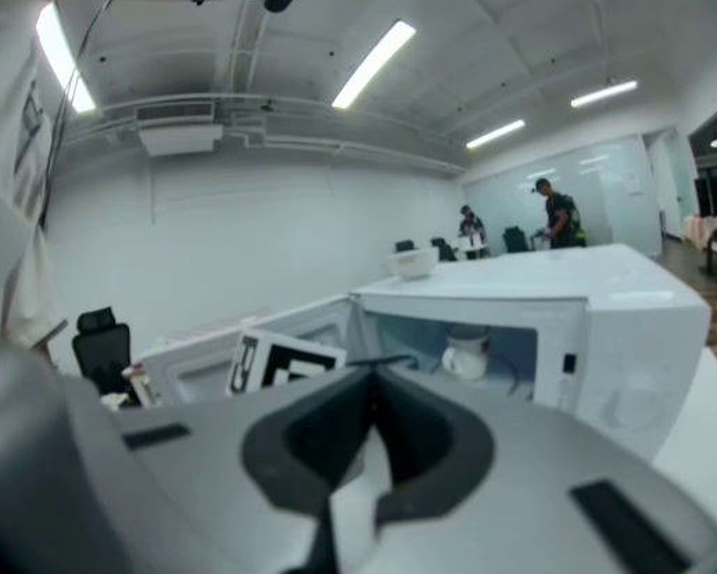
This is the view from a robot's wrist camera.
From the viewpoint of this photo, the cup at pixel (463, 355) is 33.0 centimetres away.
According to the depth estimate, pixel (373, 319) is 39.8 centimetres from the camera.
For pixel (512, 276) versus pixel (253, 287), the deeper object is pixel (253, 287).
